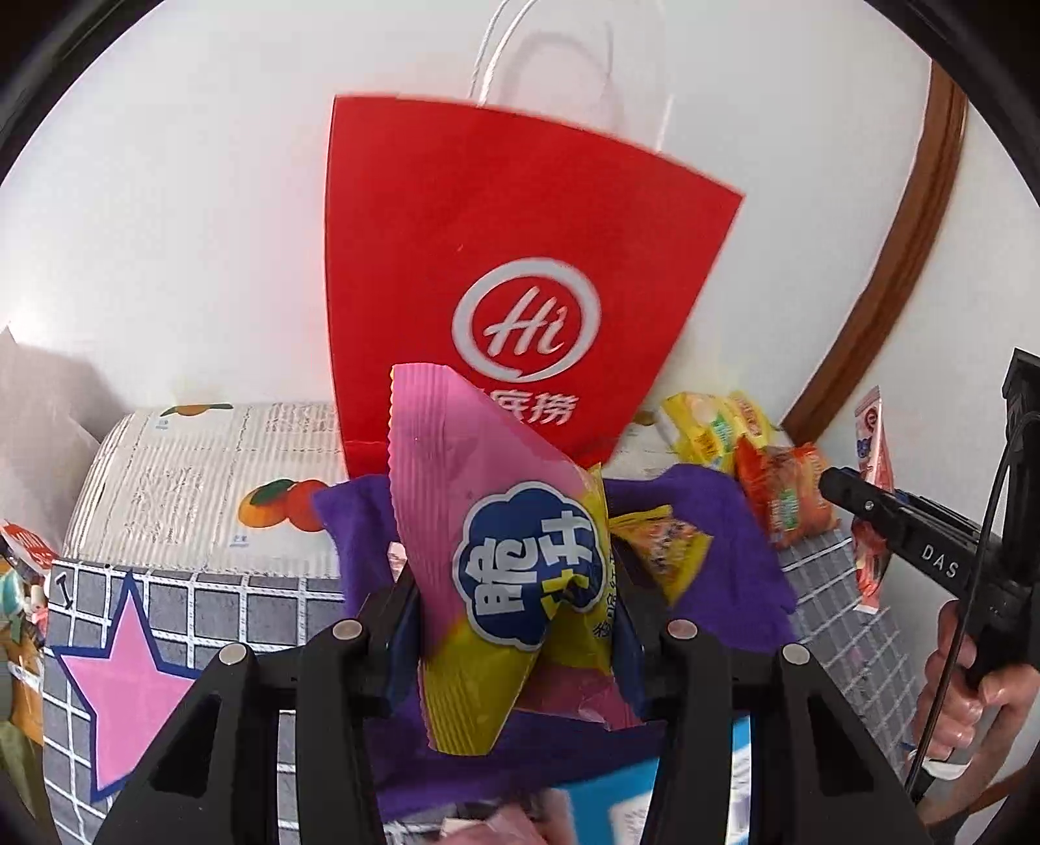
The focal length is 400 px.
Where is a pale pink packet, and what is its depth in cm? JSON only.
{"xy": [504, 532], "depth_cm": 8.4}
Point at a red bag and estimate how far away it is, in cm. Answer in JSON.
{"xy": [536, 256], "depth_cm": 18.6}
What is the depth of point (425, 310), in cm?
20.0
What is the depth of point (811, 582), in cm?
32.8
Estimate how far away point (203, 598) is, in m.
0.20
